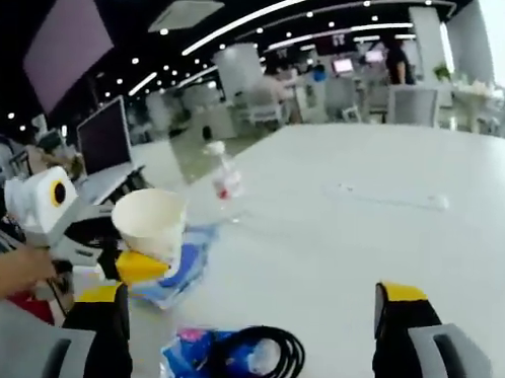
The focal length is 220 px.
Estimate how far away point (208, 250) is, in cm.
38.7
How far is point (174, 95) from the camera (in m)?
4.627
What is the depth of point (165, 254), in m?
0.173
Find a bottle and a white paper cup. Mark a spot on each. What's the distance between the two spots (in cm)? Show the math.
Bottle: pixel (226, 178), depth ≈ 41.1 cm
White paper cup: pixel (147, 216), depth ≈ 19.9 cm
Difference across the image ≈ 7.8 cm
Depth difference = 41.1 - 19.9 = 21.2 cm
Distance = √(difference across the image² + depth difference²) = √(7.8² + 21.2²) = 22.6 cm
